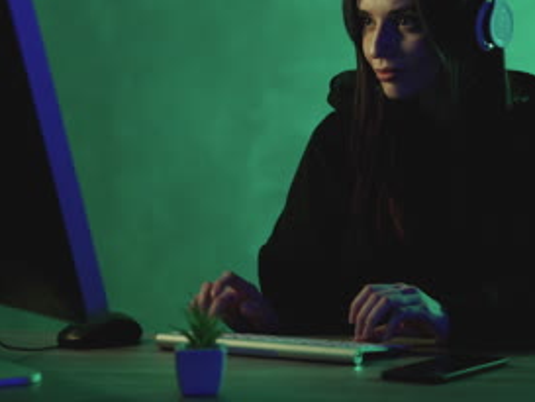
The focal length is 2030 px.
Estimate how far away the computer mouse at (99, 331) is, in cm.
253.5
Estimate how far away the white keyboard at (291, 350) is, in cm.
234.5
